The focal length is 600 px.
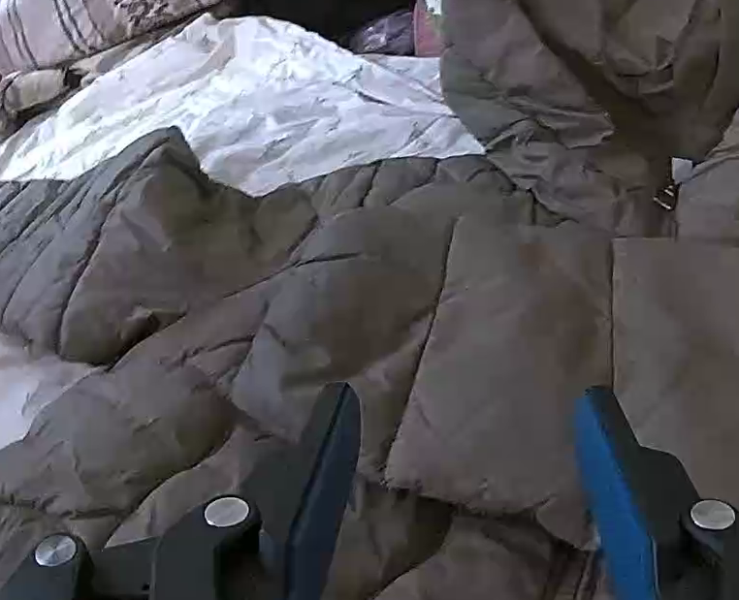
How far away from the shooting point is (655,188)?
0.327 m

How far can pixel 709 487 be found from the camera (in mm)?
163

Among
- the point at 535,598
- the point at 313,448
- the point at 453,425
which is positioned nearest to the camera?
the point at 313,448

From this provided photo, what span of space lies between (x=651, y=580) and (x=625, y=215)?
275 millimetres

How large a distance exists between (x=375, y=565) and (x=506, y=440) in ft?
0.204

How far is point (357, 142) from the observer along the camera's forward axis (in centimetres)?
47.8

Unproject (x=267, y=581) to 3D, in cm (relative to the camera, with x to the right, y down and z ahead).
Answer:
(-1.4, 3.5, 6.9)

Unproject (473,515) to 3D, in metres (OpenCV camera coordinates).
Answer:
(0.035, 0.077, 0.200)

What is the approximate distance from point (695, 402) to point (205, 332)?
0.218m

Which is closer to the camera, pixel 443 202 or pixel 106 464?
pixel 106 464

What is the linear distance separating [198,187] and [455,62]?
7.37 inches

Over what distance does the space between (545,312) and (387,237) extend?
0.080 m

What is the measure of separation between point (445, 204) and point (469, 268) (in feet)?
0.297

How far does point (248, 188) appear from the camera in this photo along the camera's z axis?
45.3 centimetres

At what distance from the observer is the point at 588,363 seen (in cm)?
21.4

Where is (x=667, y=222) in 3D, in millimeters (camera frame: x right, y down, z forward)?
(166, -42, 302)

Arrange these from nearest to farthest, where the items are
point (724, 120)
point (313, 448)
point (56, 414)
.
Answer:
point (313, 448) < point (56, 414) < point (724, 120)

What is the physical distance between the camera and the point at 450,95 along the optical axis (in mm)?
387

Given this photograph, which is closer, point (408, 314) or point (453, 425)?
point (453, 425)

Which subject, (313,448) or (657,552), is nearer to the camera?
(657,552)

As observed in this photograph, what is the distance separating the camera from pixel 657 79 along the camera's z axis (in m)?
0.324

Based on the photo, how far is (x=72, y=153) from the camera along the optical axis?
21.73 inches

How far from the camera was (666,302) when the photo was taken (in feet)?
0.745
